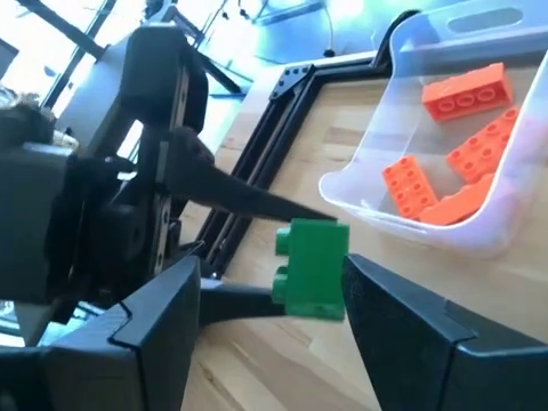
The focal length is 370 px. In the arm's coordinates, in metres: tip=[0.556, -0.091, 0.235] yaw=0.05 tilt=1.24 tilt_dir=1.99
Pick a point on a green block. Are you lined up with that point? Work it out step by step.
Green block: pixel (313, 240)
Going straight down, the gripper lands at: (529, 407)
Error right in the picture ≈ -0.007 m
Error up in the picture ≈ 0.029 m
Picture right, in the arm's axes = (cos(yaw), sin(yaw)) = (cos(0.05), sin(0.05)) = (0.999, 0.050)
Picture up, in the arm's axes = (-sin(yaw), cos(yaw)) = (-0.050, 0.999)
Move = error right × picture right + error up × picture up = -0.007 × (0.999, 0.050) + 0.029 × (-0.050, 0.999) = (-0.008, 0.029) m
Goal = tip + move = (0.556, -0.091) + (-0.008, 0.029) = (0.548, -0.062) m
Length of the move = √((-0.008)² + 0.029²) = 0.030 m
Lined up (within 0.02 m)? 0.030 ≥ 0.02, so no
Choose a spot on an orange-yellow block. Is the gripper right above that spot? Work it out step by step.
Orange-yellow block: pixel (457, 206)
Going straight down, the gripper lands at: (529, 407)
Error right in the picture ≈ 0.021 m (measured parallel to the ground, though from here the point appears left of the landing spot)
Error up in the picture ≈ 0.133 m
Picture right, in the arm's axes = (cos(yaw), sin(yaw)) = (cos(0.05), sin(0.05)) = (0.999, 0.050)
Picture up, in the arm's axes = (-sin(yaw), cos(yaw)) = (-0.050, 0.999)
Move = error right × picture right + error up × picture up = 0.021 × (0.999, 0.050) + 0.133 × (-0.050, 0.999) = (0.014, 0.134) m
Goal = tip + move = (0.556, -0.091) + (0.014, 0.134) = (0.570, 0.043) m
Length of the move = √(0.014² + 0.134²) = 0.135 m
Lined up (within 0.02 m)? 0.135 ≥ 0.02, so no
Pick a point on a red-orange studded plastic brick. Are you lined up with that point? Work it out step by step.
Red-orange studded plastic brick: pixel (475, 91)
Going straight down, the gripper lands at: (529, 407)
Error right in the picture ≈ 0.075 m (measured parallel to the ground, though from here the point appears left of the landing spot)
Error up in the picture ≈ 0.242 m
Picture right, in the arm's axes = (cos(yaw), sin(yaw)) = (cos(0.05), sin(0.05)) = (0.999, 0.050)
Picture up, in the arm's axes = (-sin(yaw), cos(yaw)) = (-0.050, 0.999)
Move = error right × picture right + error up × picture up = 0.075 × (0.999, 0.050) + 0.242 × (-0.050, 0.999) = (0.063, 0.246) m
Goal = tip + move = (0.556, -0.091) + (0.063, 0.246) = (0.619, 0.155) m
Length of the move = √(0.063² + 0.246²) = 0.254 m
Lined up (within 0.02 m)? 0.254 ≥ 0.02, so no
